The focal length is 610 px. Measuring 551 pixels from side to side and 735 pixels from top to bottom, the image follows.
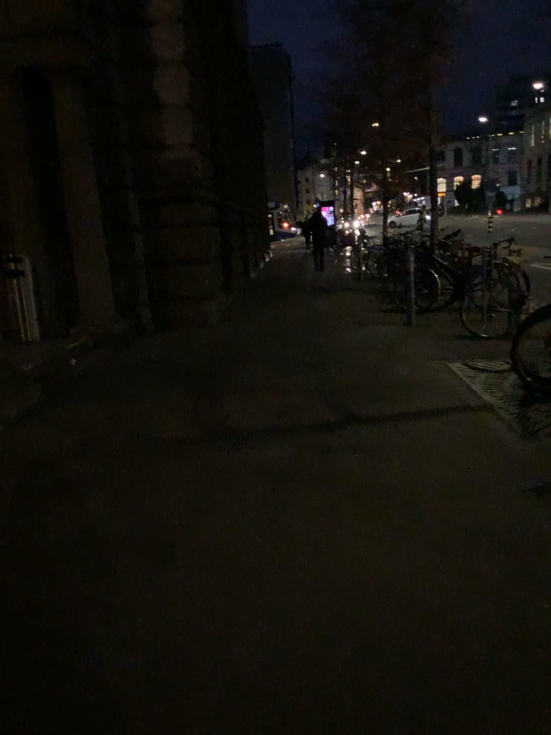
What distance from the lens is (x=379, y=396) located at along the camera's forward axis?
490 cm

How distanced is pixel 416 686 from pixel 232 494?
1583mm

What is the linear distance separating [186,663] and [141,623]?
0.30 meters

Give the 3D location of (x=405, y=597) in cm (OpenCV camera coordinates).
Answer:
(50, 92, 234)

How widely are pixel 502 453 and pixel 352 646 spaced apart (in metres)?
1.99

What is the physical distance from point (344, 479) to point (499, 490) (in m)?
0.82

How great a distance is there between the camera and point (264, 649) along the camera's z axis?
209 cm

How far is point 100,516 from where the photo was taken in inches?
122

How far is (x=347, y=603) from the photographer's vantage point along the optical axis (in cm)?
232

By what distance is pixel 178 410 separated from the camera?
4.78 m

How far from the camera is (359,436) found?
4078 mm

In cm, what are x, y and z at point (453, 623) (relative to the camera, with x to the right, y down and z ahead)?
(64, 95, 219)

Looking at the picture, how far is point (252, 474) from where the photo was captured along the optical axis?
11.7 feet

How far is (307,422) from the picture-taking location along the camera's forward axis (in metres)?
4.40

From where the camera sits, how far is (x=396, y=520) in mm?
2936

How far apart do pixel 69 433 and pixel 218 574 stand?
2283 mm

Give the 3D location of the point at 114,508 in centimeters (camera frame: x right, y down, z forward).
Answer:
(-84, 78, 319)
